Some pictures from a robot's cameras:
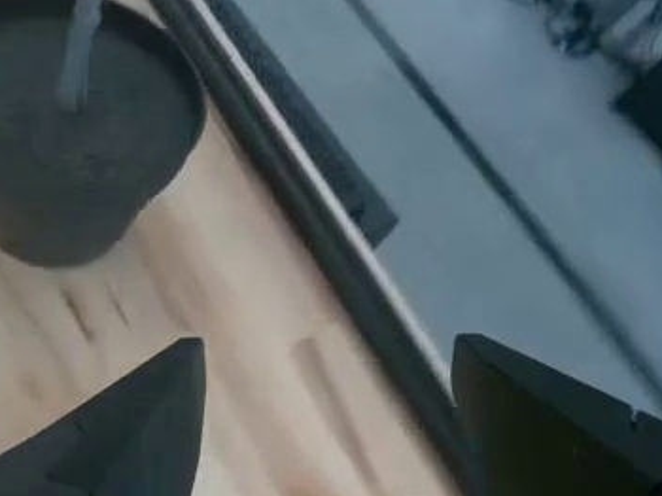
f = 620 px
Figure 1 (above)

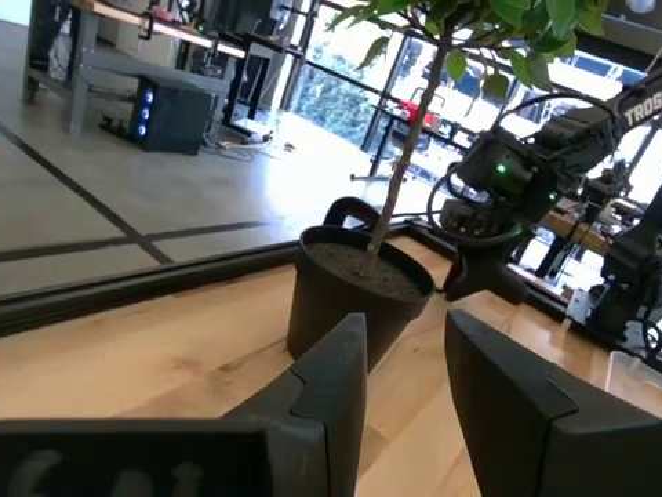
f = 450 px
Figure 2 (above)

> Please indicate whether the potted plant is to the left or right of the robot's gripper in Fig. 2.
right
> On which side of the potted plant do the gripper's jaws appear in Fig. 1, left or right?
right
